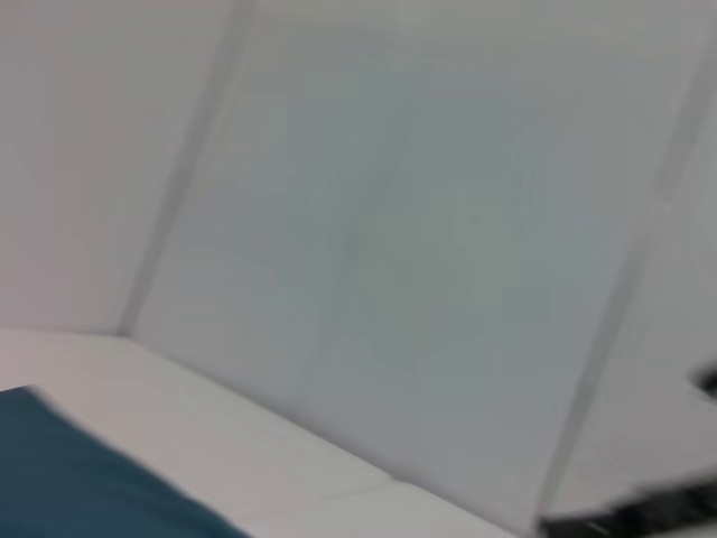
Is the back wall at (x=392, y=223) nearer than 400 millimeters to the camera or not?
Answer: no
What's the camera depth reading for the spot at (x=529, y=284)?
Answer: approximately 892 millimeters
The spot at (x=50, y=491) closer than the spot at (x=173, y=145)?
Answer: yes
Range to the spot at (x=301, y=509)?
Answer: approximately 713 millimeters
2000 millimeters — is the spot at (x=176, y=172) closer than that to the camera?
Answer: yes
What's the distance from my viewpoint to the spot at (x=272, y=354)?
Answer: approximately 1087 millimeters
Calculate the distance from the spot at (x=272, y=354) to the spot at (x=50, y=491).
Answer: approximately 533 millimeters
